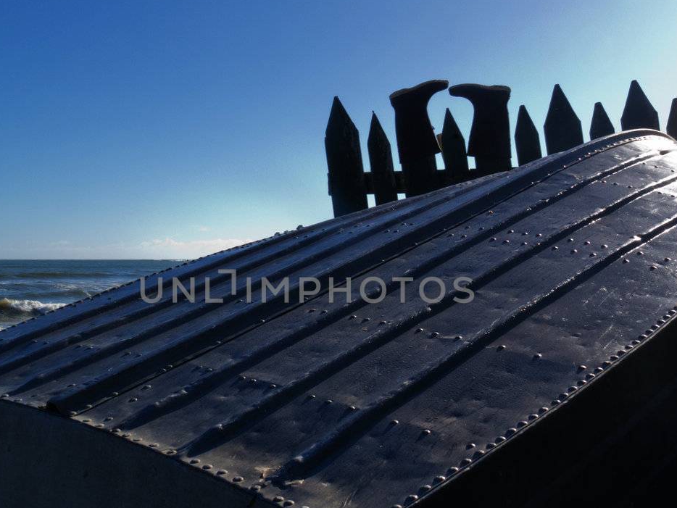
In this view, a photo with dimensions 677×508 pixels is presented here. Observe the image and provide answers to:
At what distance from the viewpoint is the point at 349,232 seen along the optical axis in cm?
420

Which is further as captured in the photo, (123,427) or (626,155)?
(626,155)

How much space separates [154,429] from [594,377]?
130 centimetres

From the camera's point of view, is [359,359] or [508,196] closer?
[359,359]

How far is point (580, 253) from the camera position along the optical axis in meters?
3.15

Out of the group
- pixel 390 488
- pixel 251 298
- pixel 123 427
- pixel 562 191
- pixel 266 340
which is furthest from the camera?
pixel 562 191

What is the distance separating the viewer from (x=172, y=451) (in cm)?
204

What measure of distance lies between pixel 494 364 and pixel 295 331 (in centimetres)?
76

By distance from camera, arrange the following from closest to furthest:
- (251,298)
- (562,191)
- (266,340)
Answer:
(266,340) → (251,298) → (562,191)

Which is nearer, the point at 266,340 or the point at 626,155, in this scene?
the point at 266,340

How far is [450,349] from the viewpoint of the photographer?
2443 mm

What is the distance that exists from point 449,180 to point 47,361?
488 cm

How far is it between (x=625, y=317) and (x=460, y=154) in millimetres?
4651

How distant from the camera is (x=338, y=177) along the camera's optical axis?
24.5 ft

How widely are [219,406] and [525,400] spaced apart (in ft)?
2.94

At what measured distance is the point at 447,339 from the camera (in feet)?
8.26

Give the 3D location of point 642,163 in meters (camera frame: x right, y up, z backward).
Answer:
(1.69, 0.50, -4.36)

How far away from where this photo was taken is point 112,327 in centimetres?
341

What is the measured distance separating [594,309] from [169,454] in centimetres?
155

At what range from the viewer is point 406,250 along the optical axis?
11.5ft

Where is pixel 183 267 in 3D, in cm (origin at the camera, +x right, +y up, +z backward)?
(-95, -9, -463)

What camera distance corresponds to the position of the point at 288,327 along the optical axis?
2827mm

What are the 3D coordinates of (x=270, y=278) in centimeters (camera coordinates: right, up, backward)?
(-32, -12, -354)
